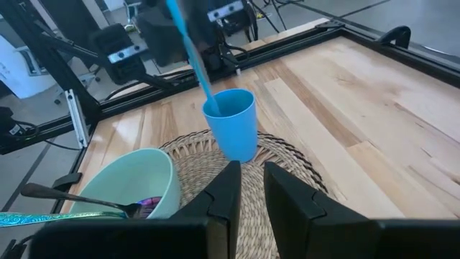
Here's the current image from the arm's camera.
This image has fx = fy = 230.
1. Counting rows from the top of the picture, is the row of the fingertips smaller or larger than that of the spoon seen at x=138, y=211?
The row number is smaller for the fingertips.
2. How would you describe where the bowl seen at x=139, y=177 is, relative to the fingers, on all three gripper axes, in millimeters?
That's 154 mm left, 139 mm down and 214 mm forward.
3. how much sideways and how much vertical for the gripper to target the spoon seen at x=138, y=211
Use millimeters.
137 mm left and 156 mm down, then it's aligned.
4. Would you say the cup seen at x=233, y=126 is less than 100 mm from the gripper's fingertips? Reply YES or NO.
NO
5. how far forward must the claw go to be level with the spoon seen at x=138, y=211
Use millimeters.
Around 158 mm forward.
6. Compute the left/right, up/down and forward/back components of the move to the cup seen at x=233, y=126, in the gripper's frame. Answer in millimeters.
Using the gripper's own axes, the move from the fingertips to the cup seen at x=233, y=126 is 9 mm left, 53 mm down and 209 mm forward.
